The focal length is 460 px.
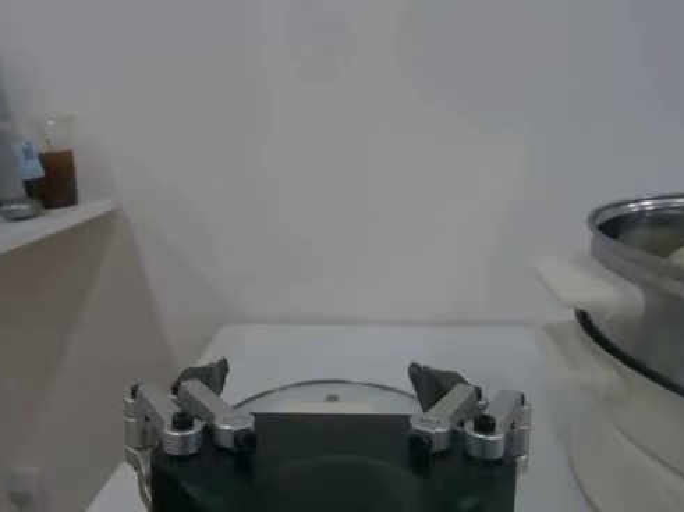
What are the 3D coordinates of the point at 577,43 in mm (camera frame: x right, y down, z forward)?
(272, -246, 553)

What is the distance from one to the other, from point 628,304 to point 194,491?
0.277 metres

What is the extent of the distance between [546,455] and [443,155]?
14.31 inches

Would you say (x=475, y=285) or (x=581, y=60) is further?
(x=475, y=285)

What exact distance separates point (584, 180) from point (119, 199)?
64.9 cm

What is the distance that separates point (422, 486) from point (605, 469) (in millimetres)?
292

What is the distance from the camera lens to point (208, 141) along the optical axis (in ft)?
2.091

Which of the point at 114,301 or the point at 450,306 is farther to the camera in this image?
the point at 114,301

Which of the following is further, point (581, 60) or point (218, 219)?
point (218, 219)

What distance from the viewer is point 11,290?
747 mm

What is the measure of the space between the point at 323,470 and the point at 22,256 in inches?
31.40

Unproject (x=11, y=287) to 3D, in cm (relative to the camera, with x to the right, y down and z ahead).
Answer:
(-57.4, 5.4, 74.5)

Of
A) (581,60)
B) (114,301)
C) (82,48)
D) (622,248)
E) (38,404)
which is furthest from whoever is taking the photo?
(38,404)

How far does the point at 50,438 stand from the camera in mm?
835

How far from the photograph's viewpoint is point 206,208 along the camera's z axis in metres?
0.664

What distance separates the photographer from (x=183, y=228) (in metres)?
0.677

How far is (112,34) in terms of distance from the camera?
0.613 m

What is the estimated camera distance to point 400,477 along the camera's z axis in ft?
0.429

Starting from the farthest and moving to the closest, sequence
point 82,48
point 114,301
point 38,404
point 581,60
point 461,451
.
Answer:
point 38,404, point 114,301, point 82,48, point 581,60, point 461,451

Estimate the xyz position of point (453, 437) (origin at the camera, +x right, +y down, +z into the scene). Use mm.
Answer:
(36, 60, 154)

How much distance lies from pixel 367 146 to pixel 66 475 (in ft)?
2.803

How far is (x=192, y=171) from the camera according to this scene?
652 mm

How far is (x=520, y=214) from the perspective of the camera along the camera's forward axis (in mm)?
617
